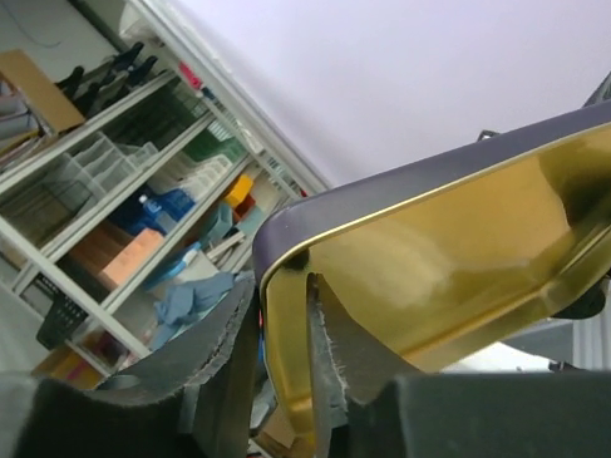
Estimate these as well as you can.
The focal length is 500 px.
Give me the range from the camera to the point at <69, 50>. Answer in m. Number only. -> 2.71
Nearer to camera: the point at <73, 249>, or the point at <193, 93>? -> point at <73, 249>
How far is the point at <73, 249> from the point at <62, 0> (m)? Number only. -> 1.68
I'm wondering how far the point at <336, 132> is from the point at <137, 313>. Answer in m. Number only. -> 1.67
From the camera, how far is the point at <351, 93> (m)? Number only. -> 0.70
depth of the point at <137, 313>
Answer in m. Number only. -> 2.14
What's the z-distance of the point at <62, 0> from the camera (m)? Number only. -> 2.85
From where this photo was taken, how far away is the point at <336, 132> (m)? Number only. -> 0.76
